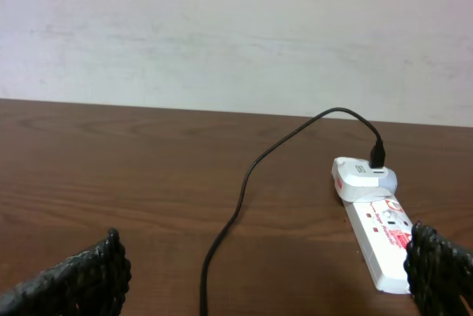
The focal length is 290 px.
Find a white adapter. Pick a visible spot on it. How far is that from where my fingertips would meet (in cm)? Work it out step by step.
Where the fingertips would meet: pixel (260, 261), depth ≈ 9.5 cm
White adapter: pixel (365, 184), depth ≈ 32.9 cm
Ahead = object depth − fingertip depth = 32.9 − 9.5 = 23.4 cm
Right of the fingertips ≈ 12.2 cm
Down from the fingertips ≈ -0.2 cm
Distance = √(ahead² + right² + down²) = √(23.4² + 12.2² + (-0.2)²) = 26.4 cm
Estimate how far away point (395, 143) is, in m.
0.53
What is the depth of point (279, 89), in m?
0.59
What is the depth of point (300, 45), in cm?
54.8
